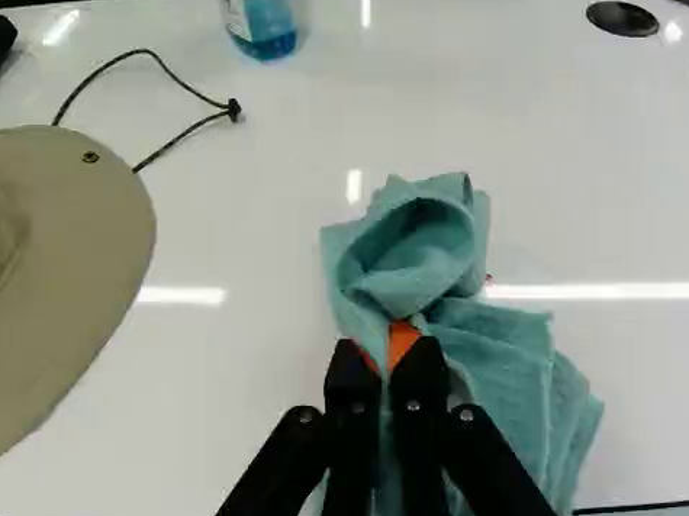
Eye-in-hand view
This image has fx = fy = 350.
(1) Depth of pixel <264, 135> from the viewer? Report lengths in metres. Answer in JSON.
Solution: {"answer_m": 0.34}
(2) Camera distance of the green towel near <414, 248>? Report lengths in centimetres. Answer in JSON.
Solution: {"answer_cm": 16}
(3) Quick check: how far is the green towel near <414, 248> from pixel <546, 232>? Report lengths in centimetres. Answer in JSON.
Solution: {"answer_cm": 15}
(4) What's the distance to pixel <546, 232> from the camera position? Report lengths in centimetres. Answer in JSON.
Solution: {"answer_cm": 25}
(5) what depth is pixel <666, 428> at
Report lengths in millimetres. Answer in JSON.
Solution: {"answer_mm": 172}
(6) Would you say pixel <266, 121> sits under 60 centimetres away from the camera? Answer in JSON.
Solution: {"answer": true}
